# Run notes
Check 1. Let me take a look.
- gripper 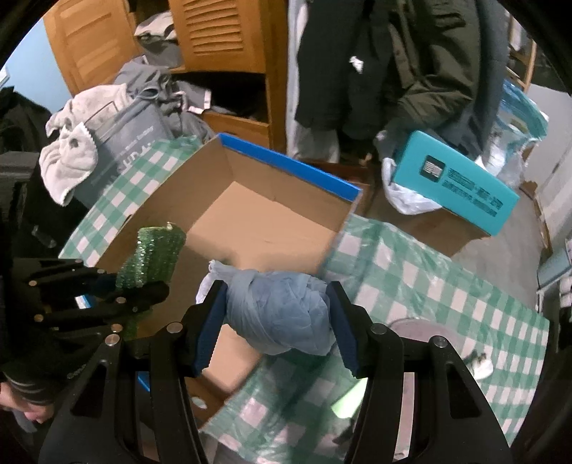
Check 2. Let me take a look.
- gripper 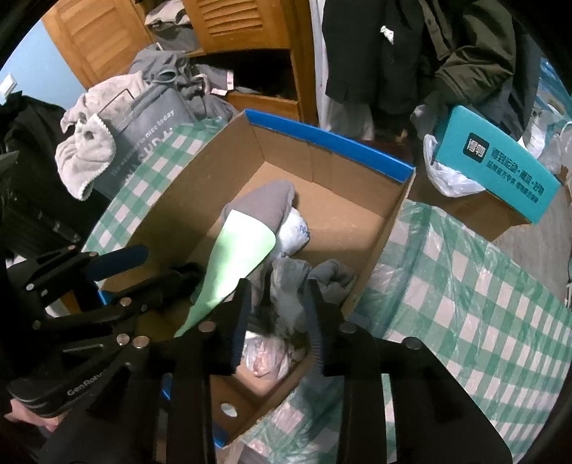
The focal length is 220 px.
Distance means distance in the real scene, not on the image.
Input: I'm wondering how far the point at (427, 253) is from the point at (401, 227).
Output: A string stretched from the point at (401, 227) to the point at (427, 253) would measure 52 mm.
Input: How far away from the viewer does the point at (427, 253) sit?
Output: The image puts the point at (427, 253) at a depth of 232 mm.
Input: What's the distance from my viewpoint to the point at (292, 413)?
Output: Along the camera's viewing axis, the point at (292, 413) is 191 mm out.
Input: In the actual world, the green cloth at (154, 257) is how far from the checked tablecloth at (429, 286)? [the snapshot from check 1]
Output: The green cloth at (154, 257) and the checked tablecloth at (429, 286) are 356 mm apart.
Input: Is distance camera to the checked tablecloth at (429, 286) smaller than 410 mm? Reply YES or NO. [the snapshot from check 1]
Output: YES
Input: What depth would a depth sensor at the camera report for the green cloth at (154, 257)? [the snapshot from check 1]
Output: From where the picture was taken, the green cloth at (154, 257) is about 123 mm away.
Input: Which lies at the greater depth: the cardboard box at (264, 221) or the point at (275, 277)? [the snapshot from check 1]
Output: Depth comparison of the cardboard box at (264, 221) and the point at (275, 277): the farther is the cardboard box at (264, 221).
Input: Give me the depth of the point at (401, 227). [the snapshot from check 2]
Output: Seen from the camera, the point at (401, 227) lies at a depth of 261 mm.
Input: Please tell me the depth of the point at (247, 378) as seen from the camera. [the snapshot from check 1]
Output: The camera sees the point at (247, 378) at a depth of 235 mm.
